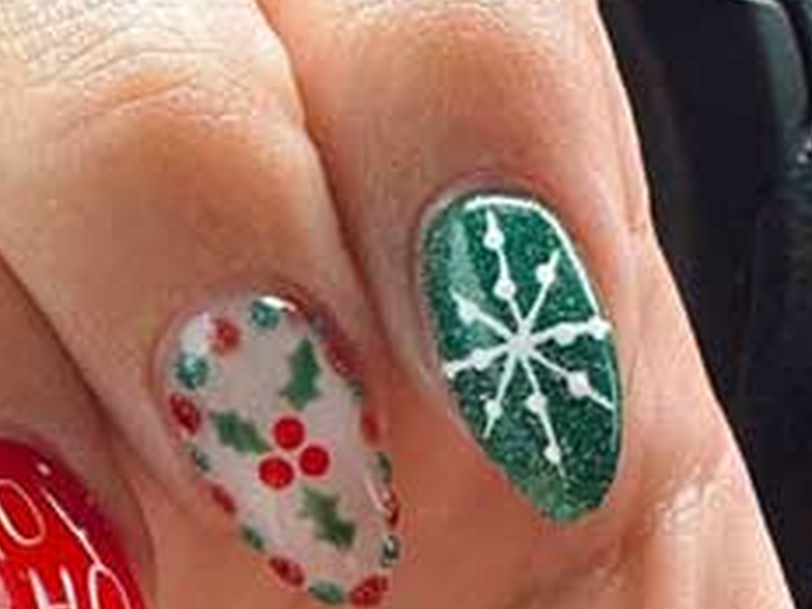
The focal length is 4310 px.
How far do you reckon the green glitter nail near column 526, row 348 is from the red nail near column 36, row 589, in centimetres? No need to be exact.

3 cm

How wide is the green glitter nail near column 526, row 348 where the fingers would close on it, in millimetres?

9 mm

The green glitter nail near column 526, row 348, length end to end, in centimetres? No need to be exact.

2 cm

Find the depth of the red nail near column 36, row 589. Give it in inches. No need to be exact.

9 in

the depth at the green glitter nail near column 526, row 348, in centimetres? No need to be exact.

23 cm

